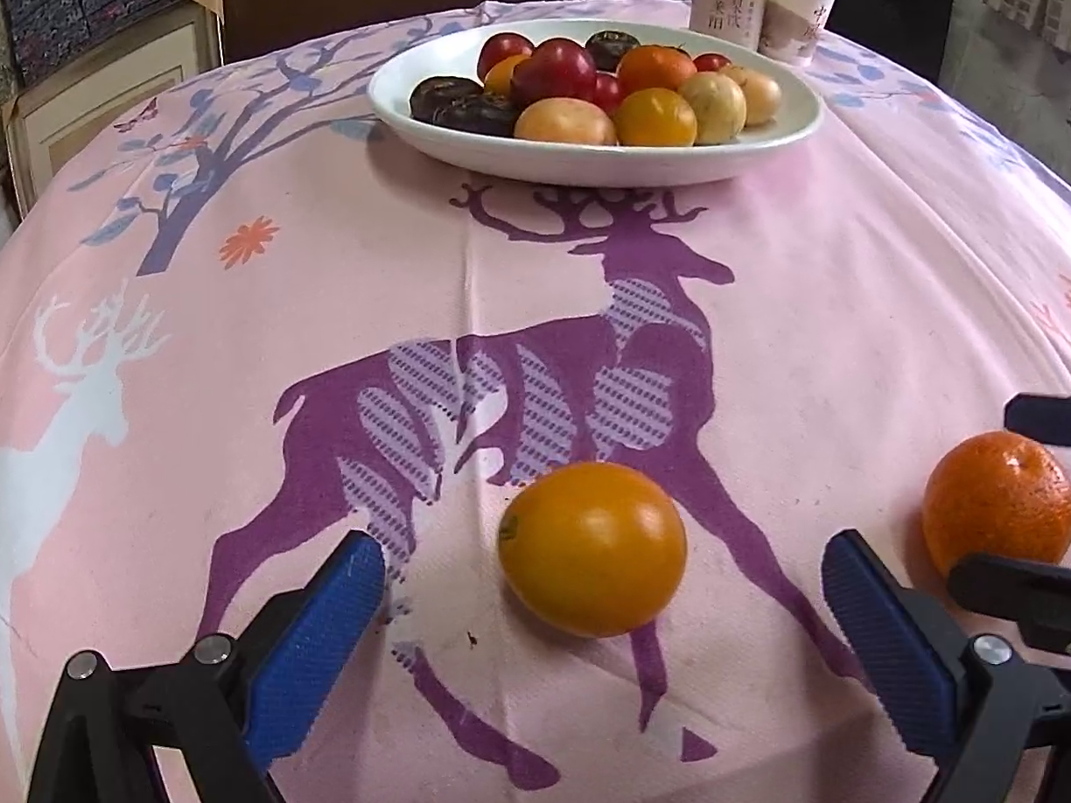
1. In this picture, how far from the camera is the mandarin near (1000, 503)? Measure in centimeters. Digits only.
10.3
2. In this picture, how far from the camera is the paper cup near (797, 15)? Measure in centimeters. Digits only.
37.2
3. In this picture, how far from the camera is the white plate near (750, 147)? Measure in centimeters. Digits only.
20.0
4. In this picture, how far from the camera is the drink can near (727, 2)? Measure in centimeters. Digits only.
36.2
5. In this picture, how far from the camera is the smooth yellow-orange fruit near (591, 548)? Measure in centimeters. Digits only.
9.6
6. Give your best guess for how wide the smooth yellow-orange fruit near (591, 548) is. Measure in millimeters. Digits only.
38
